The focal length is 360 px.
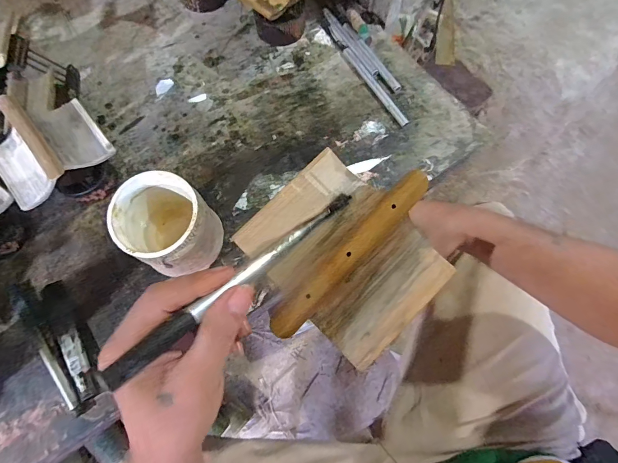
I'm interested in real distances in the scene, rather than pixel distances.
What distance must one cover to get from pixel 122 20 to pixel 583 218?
3.602 ft

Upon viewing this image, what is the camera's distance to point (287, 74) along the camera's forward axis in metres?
0.57

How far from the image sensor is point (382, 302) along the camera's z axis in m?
0.30

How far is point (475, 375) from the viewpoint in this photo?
1.526 ft

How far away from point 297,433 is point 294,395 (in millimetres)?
86

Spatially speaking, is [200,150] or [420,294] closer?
[420,294]

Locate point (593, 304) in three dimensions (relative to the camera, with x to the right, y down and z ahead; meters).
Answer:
(0.257, 0.066, 0.323)

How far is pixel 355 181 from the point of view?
30.9cm

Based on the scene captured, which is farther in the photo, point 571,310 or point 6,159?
point 6,159

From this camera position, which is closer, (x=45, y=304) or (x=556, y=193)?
(x=45, y=304)

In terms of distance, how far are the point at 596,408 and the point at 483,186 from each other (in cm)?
60.7

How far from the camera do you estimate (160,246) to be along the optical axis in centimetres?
44.7

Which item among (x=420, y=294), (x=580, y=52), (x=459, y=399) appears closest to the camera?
(x=420, y=294)

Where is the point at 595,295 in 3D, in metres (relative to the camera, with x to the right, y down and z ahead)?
(0.253, 0.057, 0.317)

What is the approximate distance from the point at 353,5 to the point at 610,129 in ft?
2.49

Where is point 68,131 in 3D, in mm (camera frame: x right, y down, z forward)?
(-291, -122, 435)

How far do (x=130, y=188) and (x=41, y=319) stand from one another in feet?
0.74

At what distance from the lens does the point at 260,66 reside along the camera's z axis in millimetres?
576

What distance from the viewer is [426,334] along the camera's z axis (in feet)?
1.73

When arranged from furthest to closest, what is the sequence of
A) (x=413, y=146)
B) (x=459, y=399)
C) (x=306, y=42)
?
(x=306, y=42), (x=413, y=146), (x=459, y=399)

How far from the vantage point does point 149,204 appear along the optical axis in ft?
1.44

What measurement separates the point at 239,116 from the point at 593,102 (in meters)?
0.90

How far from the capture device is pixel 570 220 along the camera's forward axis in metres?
0.90
